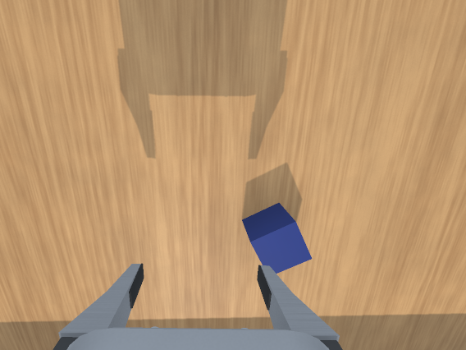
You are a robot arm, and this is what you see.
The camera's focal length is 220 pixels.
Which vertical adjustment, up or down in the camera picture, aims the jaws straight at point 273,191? up
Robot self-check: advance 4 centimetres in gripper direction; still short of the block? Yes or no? no
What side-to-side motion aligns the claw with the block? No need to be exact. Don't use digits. right six centimetres
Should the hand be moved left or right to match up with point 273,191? right
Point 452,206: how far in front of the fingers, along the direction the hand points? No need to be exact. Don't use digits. seven centimetres
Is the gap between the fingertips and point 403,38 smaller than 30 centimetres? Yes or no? yes
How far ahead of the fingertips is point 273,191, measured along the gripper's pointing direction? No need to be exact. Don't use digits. seven centimetres
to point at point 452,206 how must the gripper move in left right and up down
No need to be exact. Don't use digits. right twenty-four centimetres, up two centimetres
